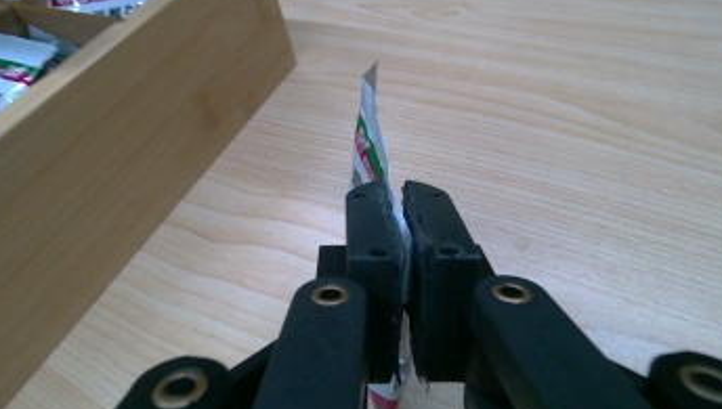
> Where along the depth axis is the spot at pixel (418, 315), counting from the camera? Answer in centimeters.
Its depth is about 8 cm.
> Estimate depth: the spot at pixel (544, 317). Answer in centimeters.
The spot at pixel (544, 317) sits about 6 cm away.
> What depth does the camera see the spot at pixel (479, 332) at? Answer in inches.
Close to 3 in.
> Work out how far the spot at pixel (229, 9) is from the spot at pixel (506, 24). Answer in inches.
Straight line: 6 in.
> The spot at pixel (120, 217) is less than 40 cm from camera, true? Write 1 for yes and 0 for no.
1
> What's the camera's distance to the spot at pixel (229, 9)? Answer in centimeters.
The camera is 20 cm from the spot at pixel (229, 9).
